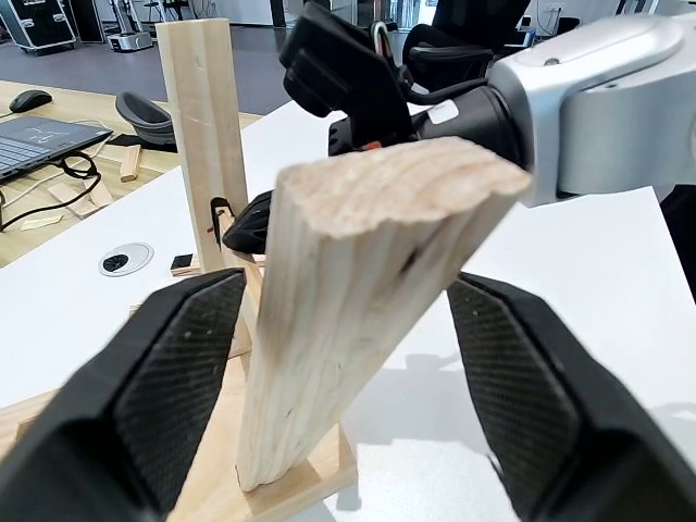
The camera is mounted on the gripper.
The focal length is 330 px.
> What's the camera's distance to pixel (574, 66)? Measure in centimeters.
It's 12.5 centimeters away.
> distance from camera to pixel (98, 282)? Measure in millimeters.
The camera is 351 millimeters from pixel (98, 282).
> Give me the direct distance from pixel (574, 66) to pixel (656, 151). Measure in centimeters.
Roughly 4.5 centimeters.
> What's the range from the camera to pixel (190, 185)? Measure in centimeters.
20.0 centimeters or so.
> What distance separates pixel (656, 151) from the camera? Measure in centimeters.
It's 12.5 centimeters away.
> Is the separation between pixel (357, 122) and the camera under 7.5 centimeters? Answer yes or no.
No
